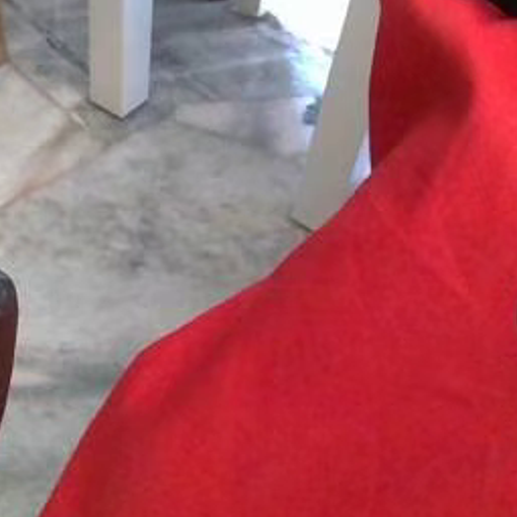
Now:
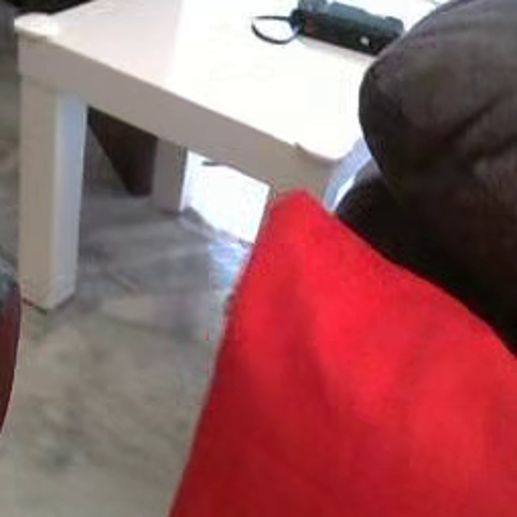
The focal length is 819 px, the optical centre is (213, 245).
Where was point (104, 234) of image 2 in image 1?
[179, 39]
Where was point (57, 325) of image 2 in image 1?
[129, 133]
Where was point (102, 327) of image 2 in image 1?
[176, 134]
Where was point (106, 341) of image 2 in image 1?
[180, 149]
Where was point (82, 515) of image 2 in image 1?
[155, 317]
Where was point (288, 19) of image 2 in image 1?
out of view
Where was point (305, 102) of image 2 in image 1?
out of view
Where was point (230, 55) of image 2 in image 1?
out of view
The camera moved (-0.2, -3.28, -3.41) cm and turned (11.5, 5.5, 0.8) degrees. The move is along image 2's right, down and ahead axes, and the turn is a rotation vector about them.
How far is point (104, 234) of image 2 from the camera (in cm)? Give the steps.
In image 1: (179, 39)
Lens distortion: small
Without the rotation = (179, 39) rotated by (-11.5, -5.5, -0.8) degrees = (100, 208)
Parallax in y = 208 - 234 = -26 px
Pixels from centre = 208 - 245 = -37 px
Depth = (focal length · move down - pixels from centre · move ahead) / parallax = (819 · (-3.28) - (-37) · (-3.41)) / (-26) = (-2686.32 - 126.17) / (-26) = -2812.49 / (-26) = 108.2 cm
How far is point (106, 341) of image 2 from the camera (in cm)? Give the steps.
In image 1: (180, 149)
Lens distortion: small
Without the rotation = (180, 149) rotated by (-11.5, -5.5, -0.8) degrees = (100, 315)
Parallax in y = 315 - 341 = -26 px
Pixels from centre = 315 - 245 = 70 px
Depth = (focal length · move down - pixels from centre · move ahead) / parallax = (819 · (-3.28) - 70 · (-3.41)) / (-26) = (-2686.32 - (-238.7)) / (-26) = -2447.62 / (-26) = 94.1 cm
